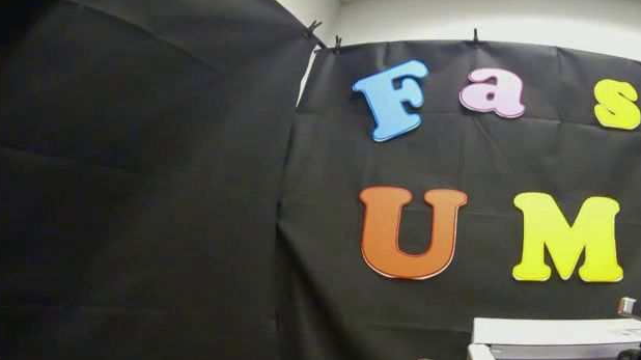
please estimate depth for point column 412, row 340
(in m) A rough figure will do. 0.75 m
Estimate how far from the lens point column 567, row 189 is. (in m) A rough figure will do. 0.76 m
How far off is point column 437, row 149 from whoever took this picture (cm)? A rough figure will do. 95 cm
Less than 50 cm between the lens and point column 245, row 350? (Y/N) N
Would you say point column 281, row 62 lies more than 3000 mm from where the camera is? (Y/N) N
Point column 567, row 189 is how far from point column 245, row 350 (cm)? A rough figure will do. 104 cm
